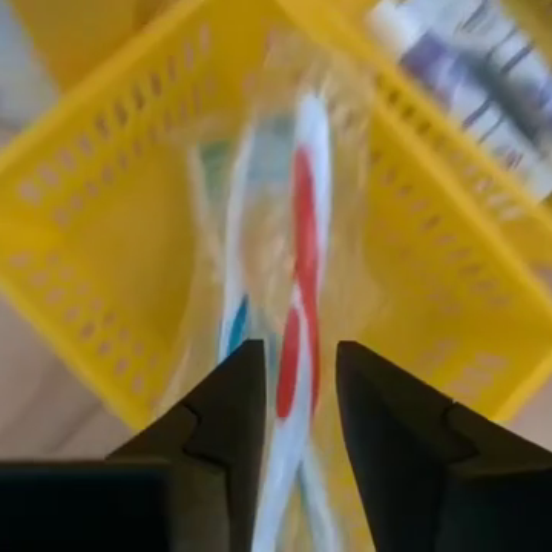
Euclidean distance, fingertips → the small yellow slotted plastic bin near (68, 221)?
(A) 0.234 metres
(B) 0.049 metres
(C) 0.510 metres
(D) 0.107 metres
D
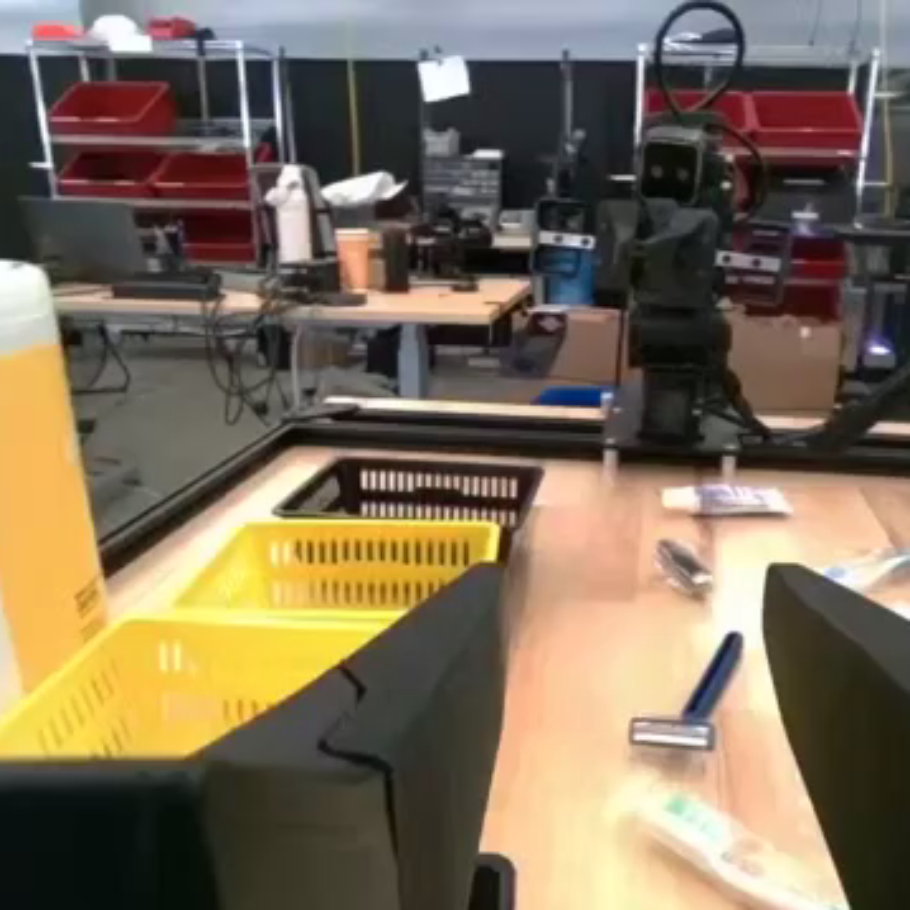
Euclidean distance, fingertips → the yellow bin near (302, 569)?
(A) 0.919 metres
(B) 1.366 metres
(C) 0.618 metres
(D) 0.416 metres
D
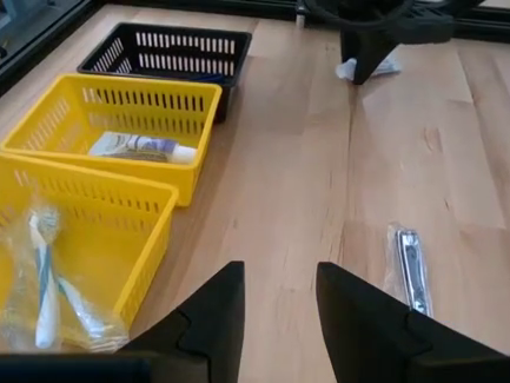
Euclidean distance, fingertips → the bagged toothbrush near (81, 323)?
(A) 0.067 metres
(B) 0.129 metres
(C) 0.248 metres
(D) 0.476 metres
B
